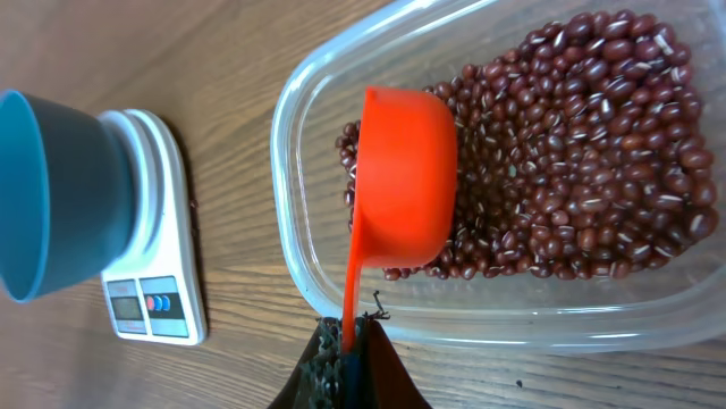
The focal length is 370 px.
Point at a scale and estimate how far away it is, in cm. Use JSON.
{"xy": [150, 283], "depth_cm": 33.4}
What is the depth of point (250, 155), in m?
0.284
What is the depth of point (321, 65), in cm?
14.6
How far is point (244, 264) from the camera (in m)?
0.290
